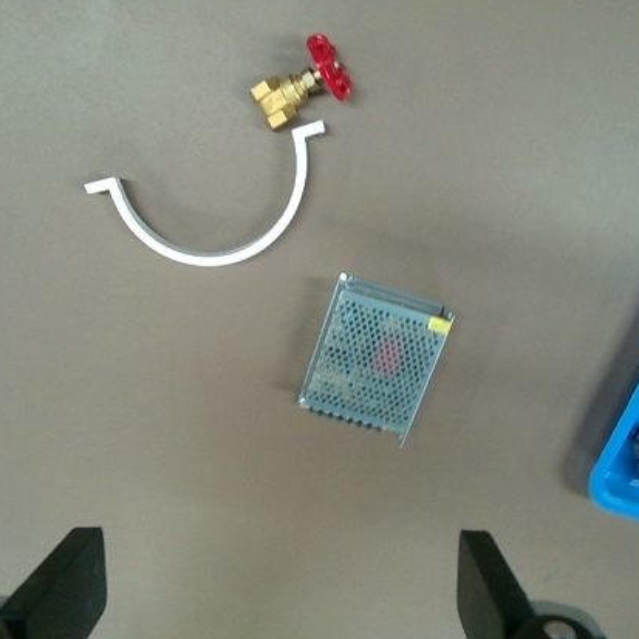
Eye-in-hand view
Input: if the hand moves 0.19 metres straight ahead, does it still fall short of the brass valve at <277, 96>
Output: yes
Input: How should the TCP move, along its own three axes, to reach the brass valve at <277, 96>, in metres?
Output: left: 0.022 metres, up: 0.220 metres, forward: 0.318 metres
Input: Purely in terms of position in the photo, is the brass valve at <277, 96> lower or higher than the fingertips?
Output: higher
